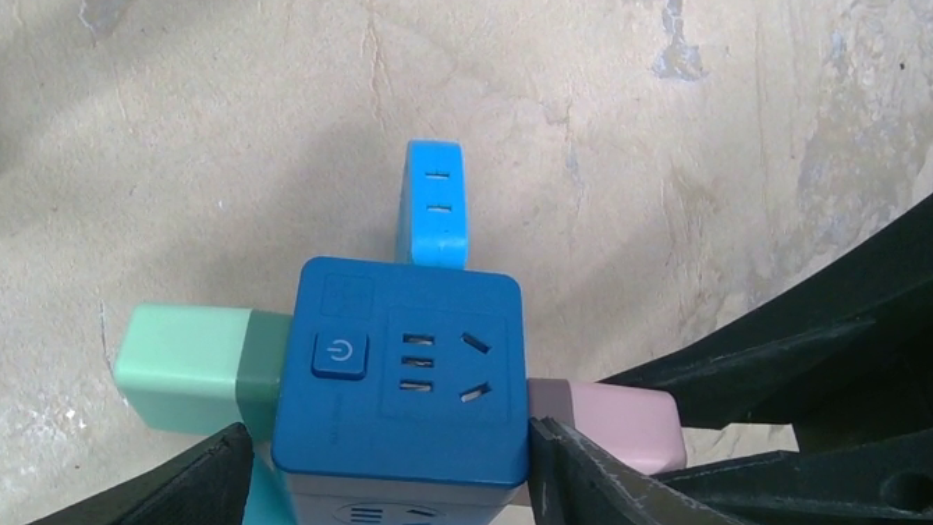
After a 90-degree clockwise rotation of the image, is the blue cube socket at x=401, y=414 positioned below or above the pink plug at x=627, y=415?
above

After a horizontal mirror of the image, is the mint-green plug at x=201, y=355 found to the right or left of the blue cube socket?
right

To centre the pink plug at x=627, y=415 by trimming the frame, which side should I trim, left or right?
left

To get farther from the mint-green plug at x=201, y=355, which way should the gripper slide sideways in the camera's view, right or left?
right

